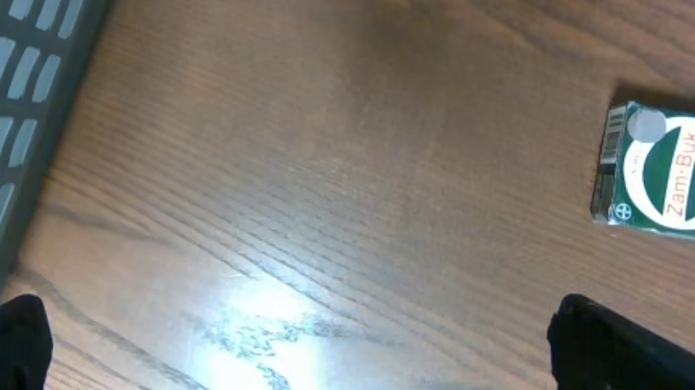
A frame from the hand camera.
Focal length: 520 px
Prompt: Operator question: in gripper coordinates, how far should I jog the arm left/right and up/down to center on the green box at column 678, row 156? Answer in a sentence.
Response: The in-plane displacement from the gripper axis to the green box at column 678, row 156 amounts to 0.192 m to the right and 0.047 m down.

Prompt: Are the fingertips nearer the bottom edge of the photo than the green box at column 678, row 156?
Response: Yes.

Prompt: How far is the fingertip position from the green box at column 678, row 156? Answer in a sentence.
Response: From the end effector fingertips to the green box at column 678, row 156 it is 0.253 m.

